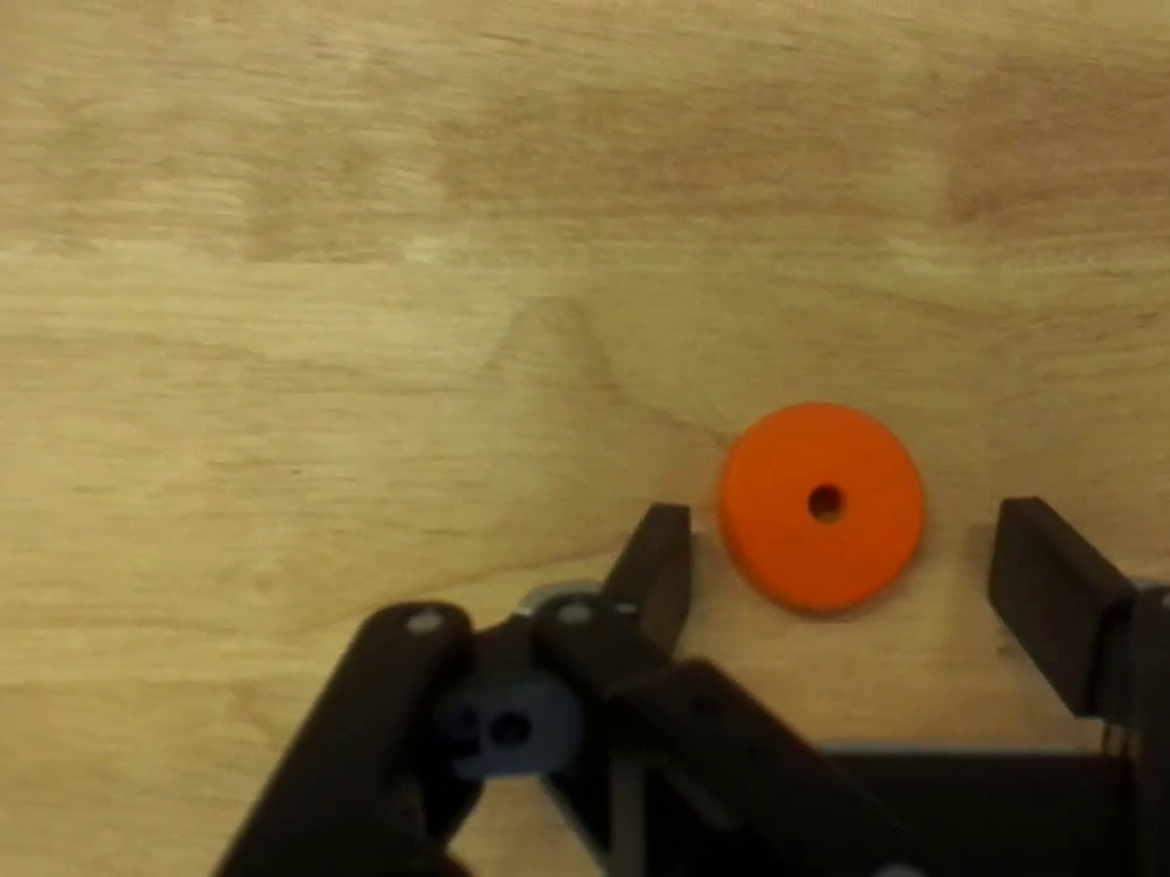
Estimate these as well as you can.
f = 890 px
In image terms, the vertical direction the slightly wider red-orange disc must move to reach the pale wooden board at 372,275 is up.
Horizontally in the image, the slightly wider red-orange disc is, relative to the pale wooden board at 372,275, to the right.
